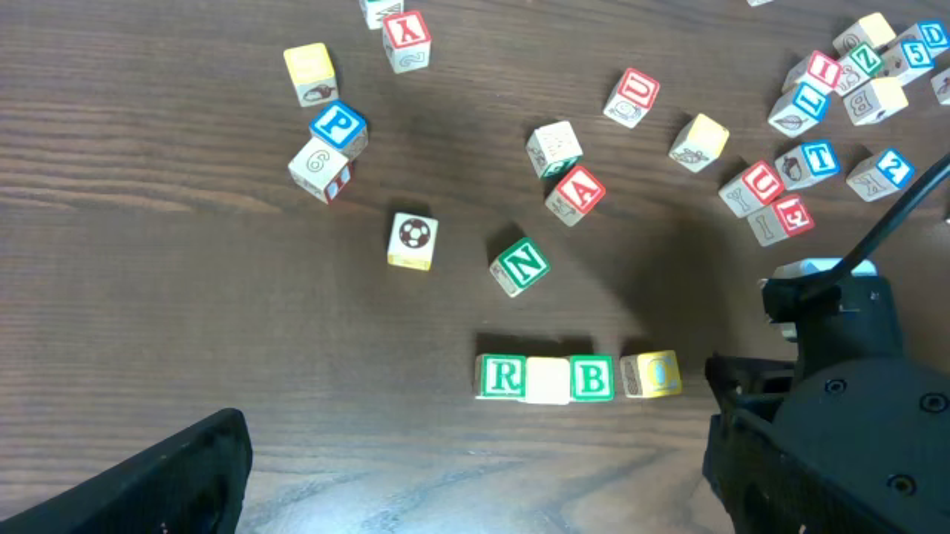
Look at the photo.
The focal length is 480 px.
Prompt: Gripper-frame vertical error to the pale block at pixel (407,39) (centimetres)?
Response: The TCP, moving up or down in the gripper's own frame to center on the pale block at pixel (407,39), needs to go 6.8 centimetres up.

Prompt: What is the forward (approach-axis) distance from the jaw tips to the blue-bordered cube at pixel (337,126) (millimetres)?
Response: The fingertips would draw level with the blue-bordered cube at pixel (337,126) after a forward move of 276 millimetres.

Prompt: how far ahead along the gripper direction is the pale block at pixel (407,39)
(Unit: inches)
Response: For the fingertips to be even with the pale block at pixel (407,39), the arm must advance 13.1 inches.

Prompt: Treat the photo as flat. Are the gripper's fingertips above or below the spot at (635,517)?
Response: In the photo, the gripper's fingertips are above the spot at (635,517).

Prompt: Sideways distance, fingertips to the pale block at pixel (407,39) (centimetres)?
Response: The left/right displacement of the pale block at pixel (407,39) relative to the tool tip is 5.4 centimetres to the left.

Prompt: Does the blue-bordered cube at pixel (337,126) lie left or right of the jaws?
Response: To center on the blue-bordered cube at pixel (337,126), the arm must translate left.

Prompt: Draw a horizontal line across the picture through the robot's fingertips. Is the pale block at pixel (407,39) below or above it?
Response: In the picture, the pale block at pixel (407,39) is above the robot's fingertips.

